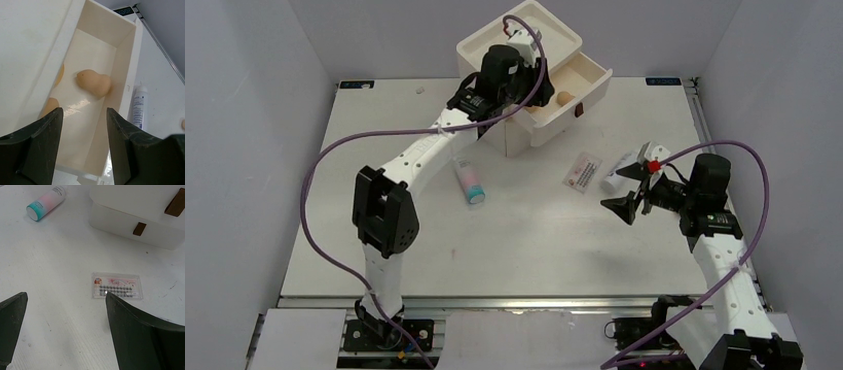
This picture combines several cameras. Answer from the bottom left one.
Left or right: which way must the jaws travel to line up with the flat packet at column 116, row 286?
Easy: right.

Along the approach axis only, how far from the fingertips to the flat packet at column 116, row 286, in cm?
Approx. 13.8 cm.

